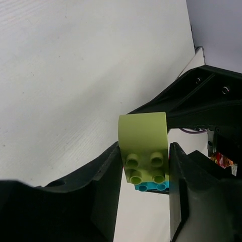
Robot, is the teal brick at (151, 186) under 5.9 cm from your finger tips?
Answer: Yes
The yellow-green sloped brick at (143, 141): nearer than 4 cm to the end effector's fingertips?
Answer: Yes
